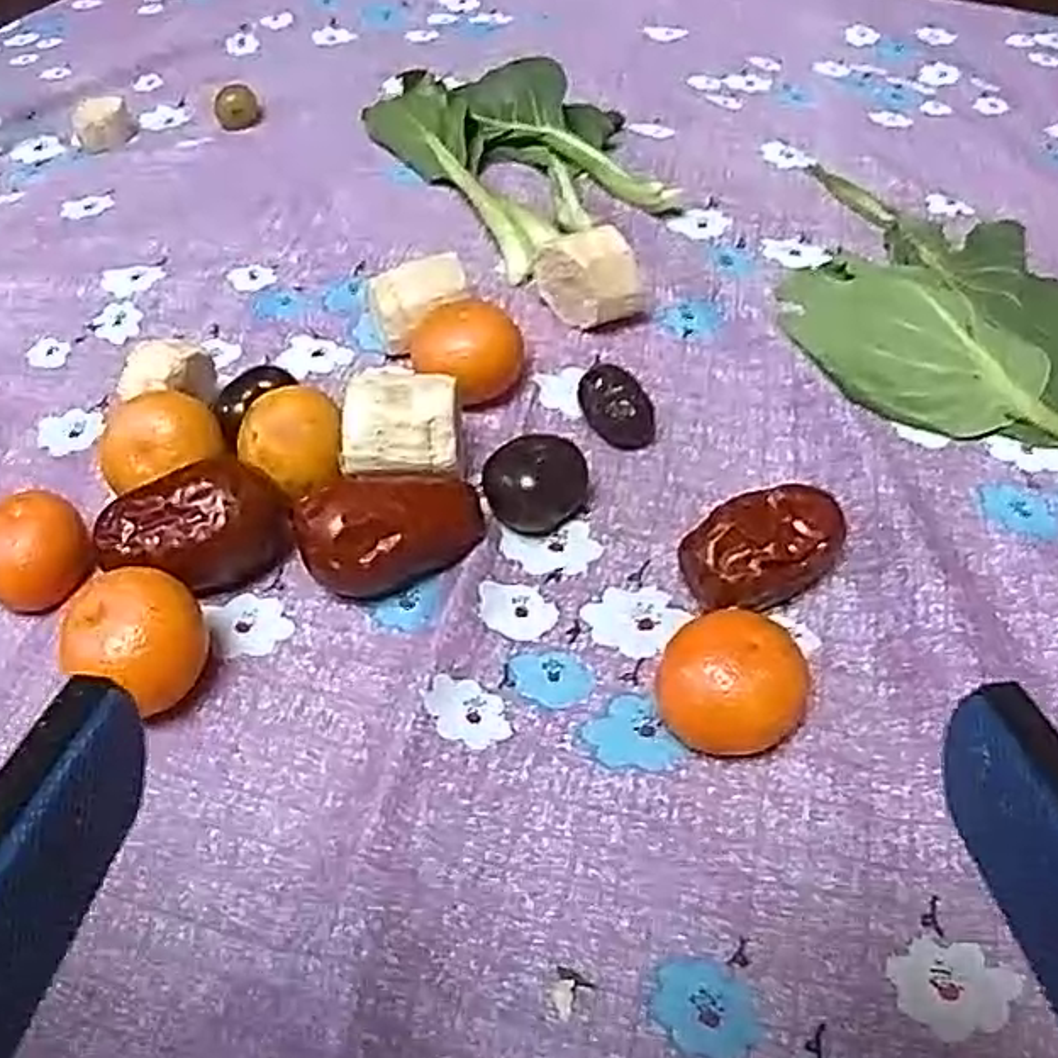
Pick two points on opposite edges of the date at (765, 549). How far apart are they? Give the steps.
Actual span ≈ 3.0 cm
Endpoints: (732, 497), (796, 599)
Apparent span = √((796 − 732)² + (599 − 497)²) = 120 px
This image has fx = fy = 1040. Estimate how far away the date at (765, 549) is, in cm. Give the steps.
Depth = focal length × actual span / apparent span = 1040 × 3.0 / 120 = 26.0 cm
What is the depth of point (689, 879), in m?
0.20
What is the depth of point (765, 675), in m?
0.21
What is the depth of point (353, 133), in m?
0.50
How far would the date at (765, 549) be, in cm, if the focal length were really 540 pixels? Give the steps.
Depth = focal length × actual span / apparent span = 540 × 3.0 / 120 = 13.5 cm
